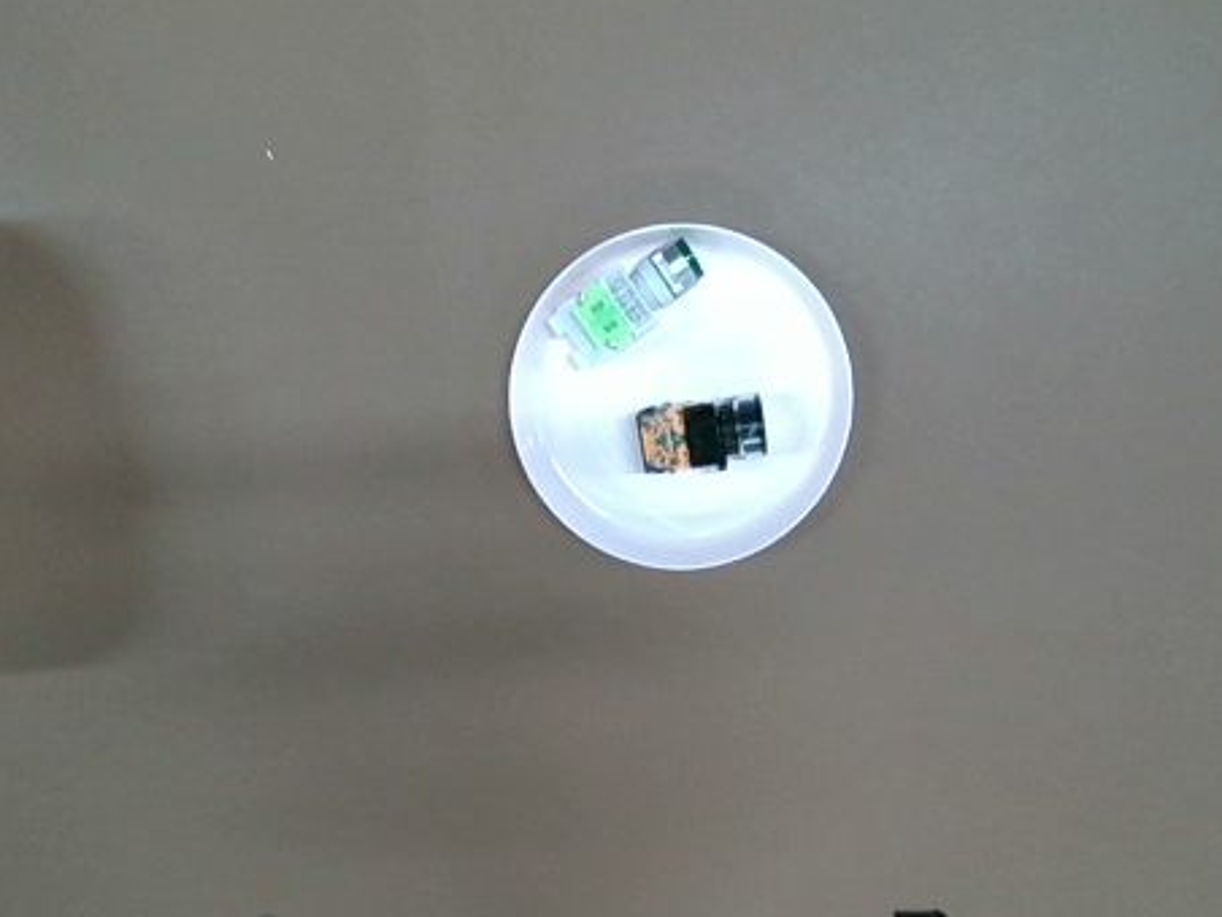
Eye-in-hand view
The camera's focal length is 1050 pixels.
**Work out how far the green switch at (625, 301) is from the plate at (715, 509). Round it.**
13 cm

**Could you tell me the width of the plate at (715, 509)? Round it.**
19 cm

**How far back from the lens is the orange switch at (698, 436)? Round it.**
56 cm

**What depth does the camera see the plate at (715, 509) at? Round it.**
59 cm

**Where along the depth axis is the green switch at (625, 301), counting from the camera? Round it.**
54 cm

